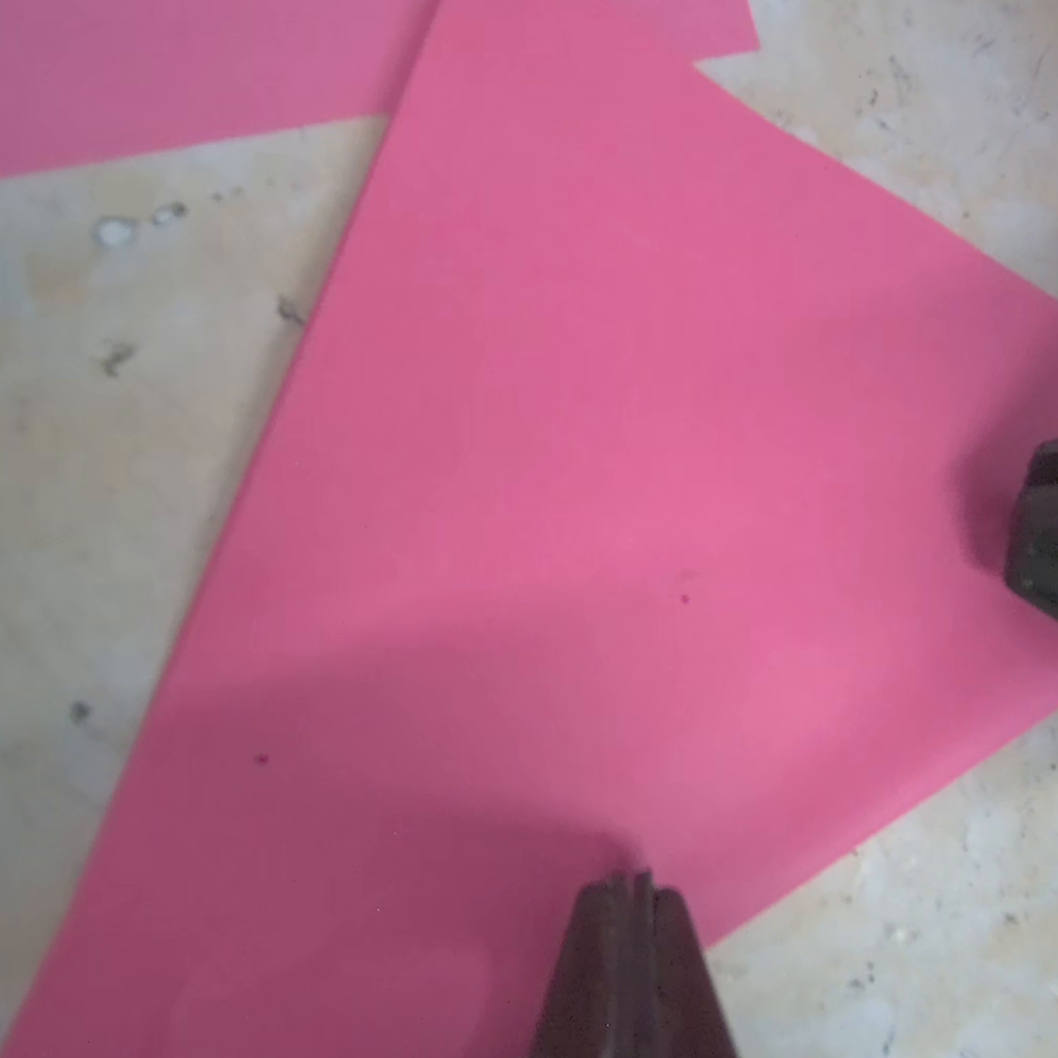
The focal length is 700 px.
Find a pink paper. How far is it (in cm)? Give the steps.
Location: (601, 611)
Endpoints: (233, 510), (920, 798)
Span in the image = sqrt((920 - 233)**2 + (798 - 510)**2) = 745 px
True span ~ 10.4 cm
Distance from the camera = focal length * true span / span in the image = 700 * 10.4 / 745 = 9.8 cm
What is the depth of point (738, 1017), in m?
0.098
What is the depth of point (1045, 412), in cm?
11.4
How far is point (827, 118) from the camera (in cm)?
10.6
